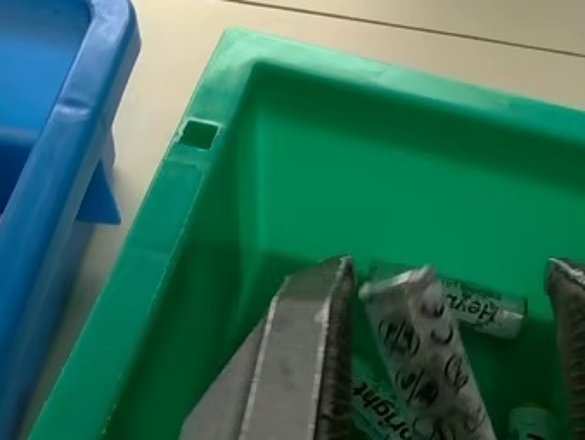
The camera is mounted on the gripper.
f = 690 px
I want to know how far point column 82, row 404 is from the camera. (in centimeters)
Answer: about 12.2 cm
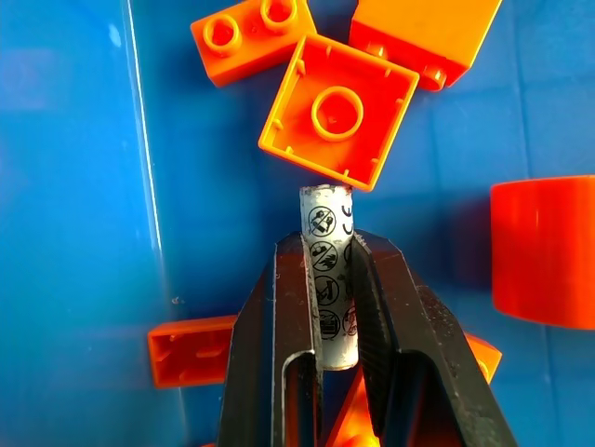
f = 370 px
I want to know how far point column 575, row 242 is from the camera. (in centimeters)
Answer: about 7.3 cm
